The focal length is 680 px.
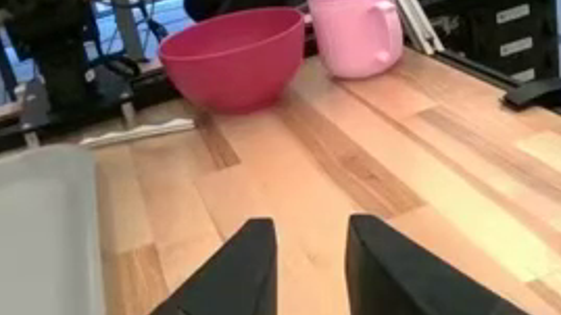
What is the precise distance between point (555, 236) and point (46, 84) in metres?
0.549

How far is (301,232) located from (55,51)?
39.8 centimetres

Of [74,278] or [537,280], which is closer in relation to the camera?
[537,280]

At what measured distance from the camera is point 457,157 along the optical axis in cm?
50.9

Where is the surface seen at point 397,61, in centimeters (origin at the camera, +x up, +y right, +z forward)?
(10.2, 12.3, 71.8)

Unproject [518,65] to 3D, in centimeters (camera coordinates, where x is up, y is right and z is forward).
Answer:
(12.1, 31.0, 89.1)

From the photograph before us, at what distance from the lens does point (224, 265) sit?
0.086 metres

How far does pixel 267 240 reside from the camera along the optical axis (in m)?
0.096

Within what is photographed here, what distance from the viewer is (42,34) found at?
2.263 ft

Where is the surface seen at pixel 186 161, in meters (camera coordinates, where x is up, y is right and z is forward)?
(-0.003, -0.084, 0.602)

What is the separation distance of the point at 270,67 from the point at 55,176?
226 millimetres

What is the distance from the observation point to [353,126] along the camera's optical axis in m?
0.598

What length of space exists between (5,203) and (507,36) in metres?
0.634

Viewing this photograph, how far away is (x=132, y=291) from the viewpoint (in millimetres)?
438

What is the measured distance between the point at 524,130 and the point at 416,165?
0.301 feet

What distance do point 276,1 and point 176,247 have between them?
41.8 centimetres

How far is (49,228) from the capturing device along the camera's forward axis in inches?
21.30

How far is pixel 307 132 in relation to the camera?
0.604 m

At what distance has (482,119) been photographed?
553 millimetres
